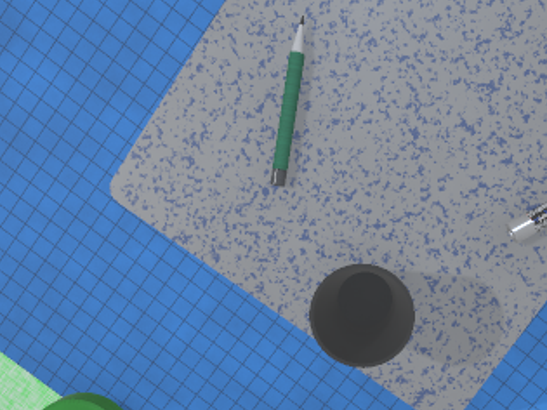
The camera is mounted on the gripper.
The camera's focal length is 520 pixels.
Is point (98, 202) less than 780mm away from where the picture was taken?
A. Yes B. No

A. Yes

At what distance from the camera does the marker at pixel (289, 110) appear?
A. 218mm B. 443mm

B. 443mm

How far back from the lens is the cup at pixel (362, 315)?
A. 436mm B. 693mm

A. 436mm

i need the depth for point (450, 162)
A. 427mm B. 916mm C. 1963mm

A. 427mm

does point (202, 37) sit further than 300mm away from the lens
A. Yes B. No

A. Yes

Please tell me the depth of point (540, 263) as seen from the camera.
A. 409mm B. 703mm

A. 409mm

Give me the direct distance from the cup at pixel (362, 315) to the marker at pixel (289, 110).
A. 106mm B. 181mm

B. 181mm

